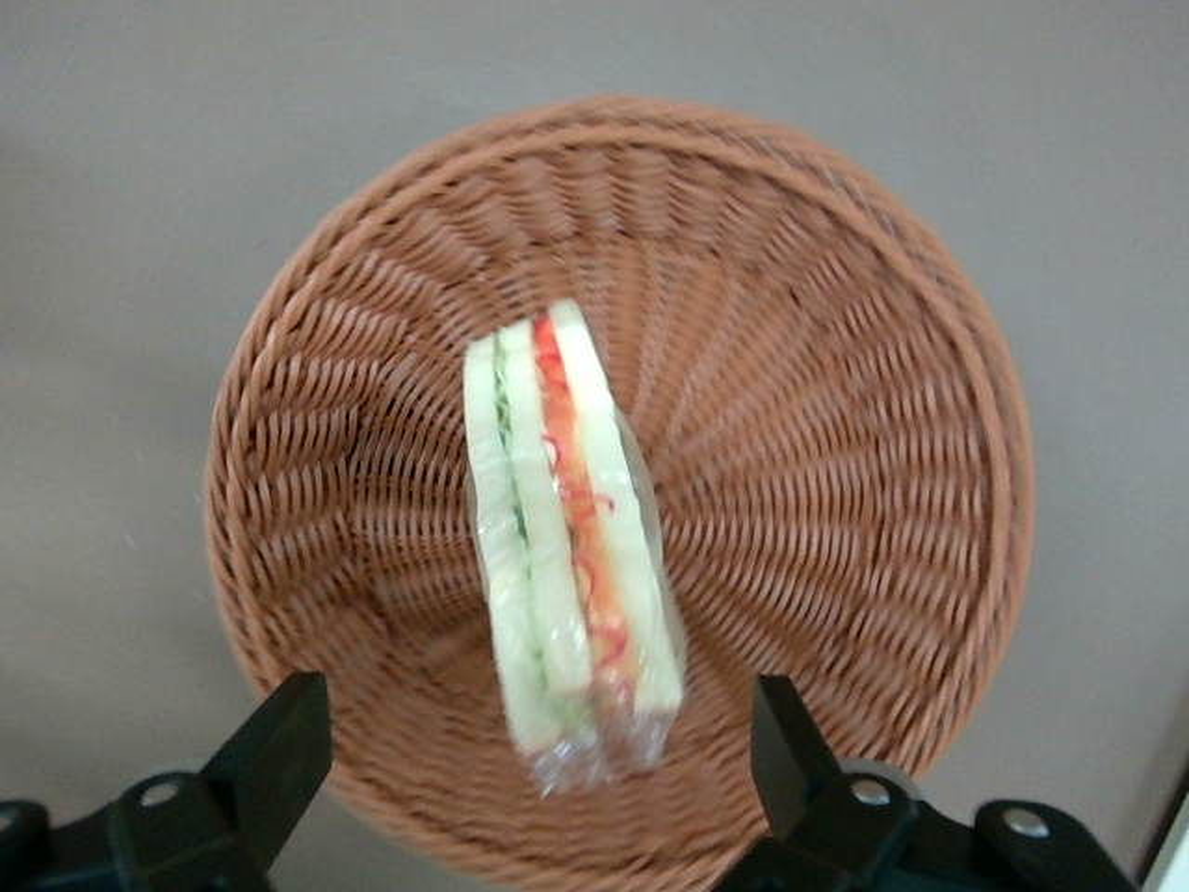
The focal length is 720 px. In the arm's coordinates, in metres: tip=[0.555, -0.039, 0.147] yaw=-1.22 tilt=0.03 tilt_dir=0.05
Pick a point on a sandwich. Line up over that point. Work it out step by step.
Sandwich: at (569, 560)
Going straight down, the gripper lands at: (552, 641)
Offset right in the image ≈ 0.004 m
Offset up in the image ≈ 0.018 m
Image right, in the arm's axes = (cos(yaw), sin(yaw)) = (cos(-1.22), sin(-1.22)) = (0.344, -0.939)
Image up, in the arm's axes = (-sin(yaw), cos(yaw)) = (0.939, 0.344)
Move = offset right × image right + offset up × image up = 0.004 × (0.344, -0.939) + 0.018 × (0.939, 0.344) = (0.018, 0.002) m
New position = tip + move = (0.555, -0.039) + (0.018, 0.002) = (0.573, -0.037) m
Distance to move = √(0.018² + 0.002²) = 0.018 m
Lined up before moving (within 0.02 m)? 0.018 < 0.02, so yes
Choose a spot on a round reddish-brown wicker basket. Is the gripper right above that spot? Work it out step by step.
Round reddish-brown wicker basket: at (835, 428)
Going straight down, the gripper lands at: (552, 641)
Offset right in the image ≈ 0.110 m
Offset up in the image ≈ 0.044 m
Image right, in the arm's axes = (cos(yaw), sin(yaw)) = (cos(-1.22), sin(-1.22)) = (0.344, -0.939)
Image up, in the arm's axes = (-sin(yaw), cos(yaw)) = (0.939, 0.344)
Move = offset right × image right + offset up × image up = 0.110 × (0.344, -0.939) + 0.044 × (0.939, 0.344) = (0.079, -0.088) m
New position = tip + move = (0.555, -0.039) + (0.079, -0.088) = (0.634, -0.127) m
Distance to move = √(0.079² + (-0.088)²) = 0.118 m
Lined up (within 0.02 m)? 0.118 ≥ 0.02, so no
